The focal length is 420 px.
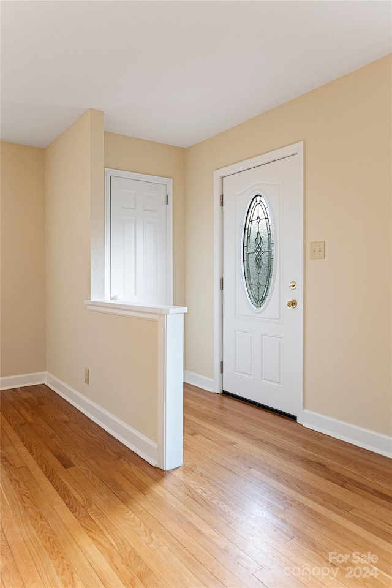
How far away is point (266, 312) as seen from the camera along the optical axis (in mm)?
3465

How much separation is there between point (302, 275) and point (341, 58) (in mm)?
1412

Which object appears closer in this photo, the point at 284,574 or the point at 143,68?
the point at 284,574

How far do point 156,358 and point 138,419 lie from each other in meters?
0.48

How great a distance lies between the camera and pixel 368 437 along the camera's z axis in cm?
267

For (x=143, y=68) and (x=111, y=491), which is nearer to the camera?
(x=111, y=491)

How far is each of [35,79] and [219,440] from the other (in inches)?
108

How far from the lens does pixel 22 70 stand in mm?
2717

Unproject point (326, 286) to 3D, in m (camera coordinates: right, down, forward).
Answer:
(0.91, -0.05, 2.93)

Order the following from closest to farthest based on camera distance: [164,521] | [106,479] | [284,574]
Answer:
[284,574]
[164,521]
[106,479]

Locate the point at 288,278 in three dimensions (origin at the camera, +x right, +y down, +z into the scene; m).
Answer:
(0.72, -0.12, 3.25)

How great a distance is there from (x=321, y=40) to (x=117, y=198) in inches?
88.2

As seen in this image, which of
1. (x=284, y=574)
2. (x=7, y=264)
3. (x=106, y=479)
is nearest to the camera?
(x=284, y=574)

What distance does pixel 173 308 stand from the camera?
2.38 meters

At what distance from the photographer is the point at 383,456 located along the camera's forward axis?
2.55m

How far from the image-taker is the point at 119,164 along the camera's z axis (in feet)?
13.1

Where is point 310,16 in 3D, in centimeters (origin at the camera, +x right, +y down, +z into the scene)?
(59, -142, 215)

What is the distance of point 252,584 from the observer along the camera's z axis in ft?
4.94

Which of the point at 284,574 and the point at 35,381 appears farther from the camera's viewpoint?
the point at 35,381

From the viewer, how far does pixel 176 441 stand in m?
2.43

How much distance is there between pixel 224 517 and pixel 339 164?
226 cm

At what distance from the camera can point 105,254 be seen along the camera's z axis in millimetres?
3934

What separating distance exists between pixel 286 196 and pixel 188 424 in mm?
1893
